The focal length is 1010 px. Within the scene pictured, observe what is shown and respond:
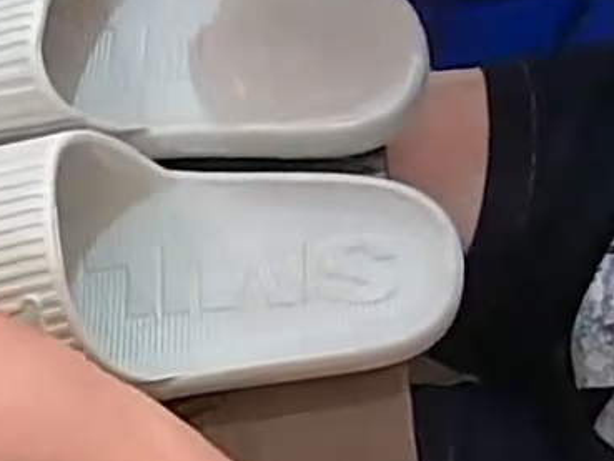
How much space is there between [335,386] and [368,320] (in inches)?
1.37

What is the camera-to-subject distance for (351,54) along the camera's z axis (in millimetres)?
438

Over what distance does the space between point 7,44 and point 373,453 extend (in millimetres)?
217

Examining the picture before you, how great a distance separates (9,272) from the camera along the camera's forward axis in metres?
0.366

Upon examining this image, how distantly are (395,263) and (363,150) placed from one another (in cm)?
5.6

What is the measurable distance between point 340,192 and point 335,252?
0.025 metres

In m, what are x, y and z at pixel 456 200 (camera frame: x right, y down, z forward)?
(0.073, -0.014, 0.495)

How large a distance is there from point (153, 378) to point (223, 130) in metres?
0.107

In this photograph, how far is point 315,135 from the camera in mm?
422

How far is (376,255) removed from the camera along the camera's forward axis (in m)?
0.411

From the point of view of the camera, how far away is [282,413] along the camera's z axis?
0.408 meters

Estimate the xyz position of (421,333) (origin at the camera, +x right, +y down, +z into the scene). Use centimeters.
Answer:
(4.5, 4.1, 39.5)

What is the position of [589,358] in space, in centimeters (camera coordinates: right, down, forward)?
(13.3, 6.0, 47.3)

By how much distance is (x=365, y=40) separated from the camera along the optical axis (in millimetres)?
439

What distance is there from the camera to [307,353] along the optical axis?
1.290ft

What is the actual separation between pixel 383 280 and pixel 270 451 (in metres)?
0.083

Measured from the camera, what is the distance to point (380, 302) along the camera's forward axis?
0.403 metres

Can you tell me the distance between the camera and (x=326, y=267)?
411 millimetres
